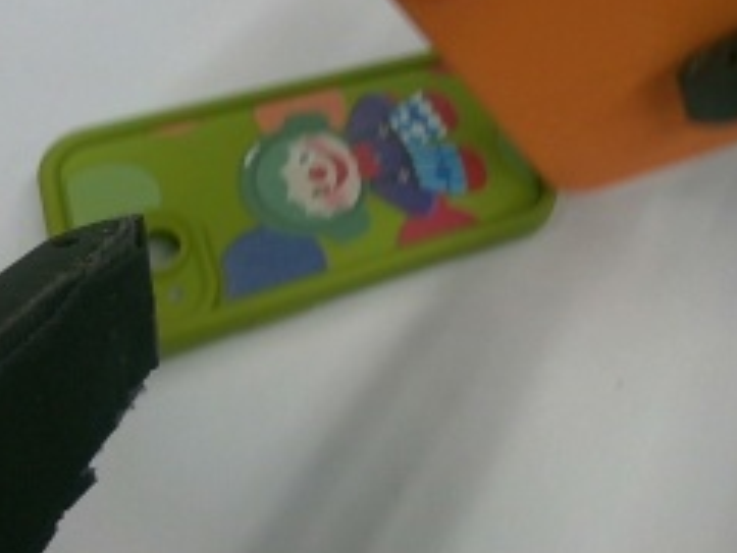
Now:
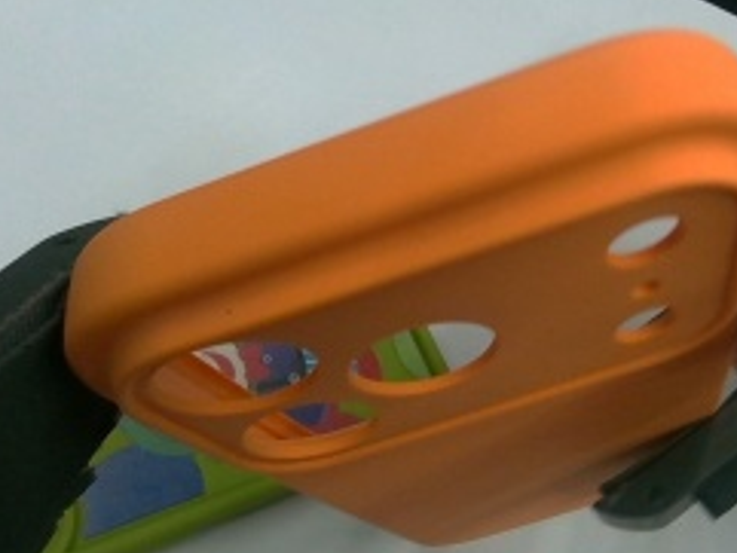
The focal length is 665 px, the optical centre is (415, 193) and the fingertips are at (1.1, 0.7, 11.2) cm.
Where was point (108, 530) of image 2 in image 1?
[250, 292]
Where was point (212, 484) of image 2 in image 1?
[335, 262]
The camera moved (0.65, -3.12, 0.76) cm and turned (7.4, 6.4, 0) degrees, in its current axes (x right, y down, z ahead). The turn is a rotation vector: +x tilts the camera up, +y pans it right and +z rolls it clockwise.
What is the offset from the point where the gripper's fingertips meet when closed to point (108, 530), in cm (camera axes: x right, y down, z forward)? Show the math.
In image 1: (250, 292)
Lens distortion: small
With the camera's turn undone = (250, 292) rotated by (-7.4, -6.4, 0) degrees = (162, 387)
Disparity in y = 387 - 530 = -143 px
Pixels from centre = 387 - 193 = 194 px
Depth = (focal length * move down - pixels from centre * move ahead) / disparity = (665 * (-3.12) - 194 * 0.76) / (-143) = (-2074.8 - 147.44) / (-143) = -2222.24 / (-143) = 15.5 cm
Right of the camera = (x - centre x) * depth / focal length = (108 - 415) * 15.5 / 665 = -7.2 cm
Down from the camera = (y - centre y) * depth / focal length = (530 - 193) * 15.5 / 665 = 7.9 cm
From the fingertips = (right, down, depth) - fingertips = (-7.2, 7.9, 15.5) - (1.1, 0.7, 11.2) = (-8.3, 7.2, 4.3) cm
Would the fingertips close on that exact spot? no
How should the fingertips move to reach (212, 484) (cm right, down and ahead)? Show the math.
In image 1: (335, 262)
Lens distortion: small
With the camera's turn undone = (335, 262) rotated by (-7.4, -6.4, 0) degrees = (255, 353)
Disparity in y = 353 - 484 = -131 px
Pixels from centre = 353 - 193 = 160 px
Depth = (focal length * move down - pixels from centre * move ahead) / disparity = (665 * (-3.12) - 160 * 0.76) / (-131) = (-2074.8 - 121.6) / (-131) = -2196.4 / (-131) = 16.8 cm
Right of the camera = (x - centre x) * depth / focal length = (212 - 415) * 16.8 / 665 = -5.1 cm
Down from the camera = (y - centre y) * depth / focal length = (484 - 193) * 16.8 / 665 = 7.4 cm
From the fingertips = (right, down, depth) - fingertips = (-5.1, 7.4, 16.8) - (1.1, 0.7, 11.2) = (-6.2, 6.7, 5.6) cm
Would the fingertips close on that exact spot? no
